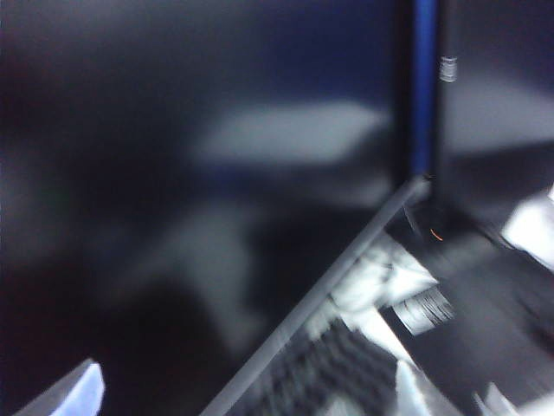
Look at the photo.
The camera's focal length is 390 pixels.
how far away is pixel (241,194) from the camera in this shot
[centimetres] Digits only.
28.9
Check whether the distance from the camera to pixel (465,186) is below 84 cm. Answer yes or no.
yes
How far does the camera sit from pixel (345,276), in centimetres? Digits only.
61.4
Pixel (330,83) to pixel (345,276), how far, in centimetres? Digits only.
34.9
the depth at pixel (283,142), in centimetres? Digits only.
31.4
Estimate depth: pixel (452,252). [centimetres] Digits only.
62.4
